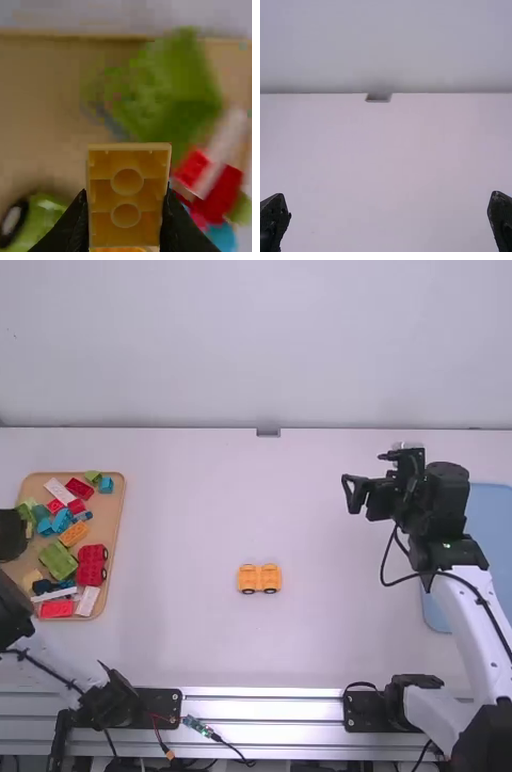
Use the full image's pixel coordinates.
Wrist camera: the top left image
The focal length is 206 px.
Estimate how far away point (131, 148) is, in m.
0.076
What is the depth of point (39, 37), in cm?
11.6
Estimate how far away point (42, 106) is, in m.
0.127
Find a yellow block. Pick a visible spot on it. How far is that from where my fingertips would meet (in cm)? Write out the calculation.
Where the fingertips would meet: at (118, 202), depth ≈ 9.5 cm
Yellow block: at (126, 195), depth ≈ 7.9 cm
Ahead = object depth - fingertip depth = 7.9 - 9.5 = -1.6 cm
Right of the fingertips ≈ 0.3 cm
Down from the fingertips ≈ -0.9 cm
Straight-line distance = sqrt(ahead^2 + right^2 + down^2) = sqrt((-1.6)^2 + 0.3^2 + (-0.9)^2) = 1.9 cm
